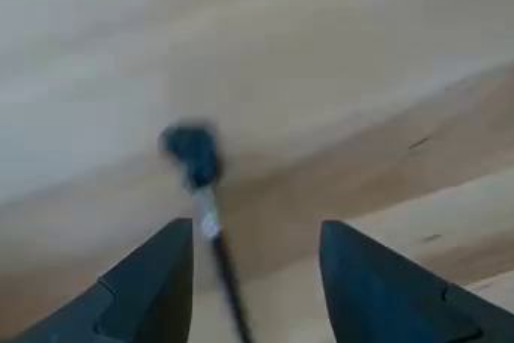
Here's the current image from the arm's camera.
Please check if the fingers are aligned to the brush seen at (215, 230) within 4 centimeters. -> no
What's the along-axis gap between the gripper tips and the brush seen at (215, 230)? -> Looking down the gripper's axis, the fingertips are behind the brush seen at (215, 230) by 10.0 centimeters.
